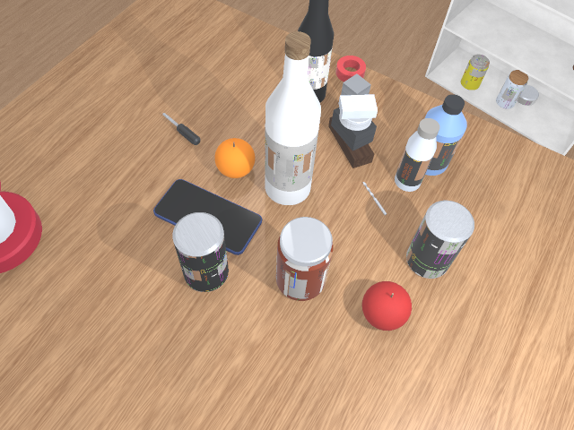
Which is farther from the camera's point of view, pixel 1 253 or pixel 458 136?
pixel 458 136

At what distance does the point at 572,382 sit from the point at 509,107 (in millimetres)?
1560

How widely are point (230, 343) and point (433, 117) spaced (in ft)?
1.49

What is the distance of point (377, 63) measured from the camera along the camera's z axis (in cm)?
219.4

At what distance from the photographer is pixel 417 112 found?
977 millimetres

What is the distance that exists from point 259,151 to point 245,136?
0.137 ft

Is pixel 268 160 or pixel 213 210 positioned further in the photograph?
pixel 213 210

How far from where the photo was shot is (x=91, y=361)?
718mm

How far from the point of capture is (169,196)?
85.1 cm

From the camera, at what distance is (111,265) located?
793mm

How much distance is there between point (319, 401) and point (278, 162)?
0.33 metres

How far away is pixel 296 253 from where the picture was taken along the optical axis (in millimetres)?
673

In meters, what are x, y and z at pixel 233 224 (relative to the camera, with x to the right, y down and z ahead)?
(-0.083, 0.015, 0.829)

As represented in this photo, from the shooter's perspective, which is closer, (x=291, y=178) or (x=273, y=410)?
(x=273, y=410)

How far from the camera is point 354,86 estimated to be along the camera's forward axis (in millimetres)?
958

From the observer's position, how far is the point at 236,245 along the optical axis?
2.657 feet

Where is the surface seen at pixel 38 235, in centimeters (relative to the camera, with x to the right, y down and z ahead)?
(-37.3, 3.0, 79.9)

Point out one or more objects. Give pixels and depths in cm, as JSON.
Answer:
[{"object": "jar", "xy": [303, 258], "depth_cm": 67.1}, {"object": "bottle", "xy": [291, 127], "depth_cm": 70.0}]
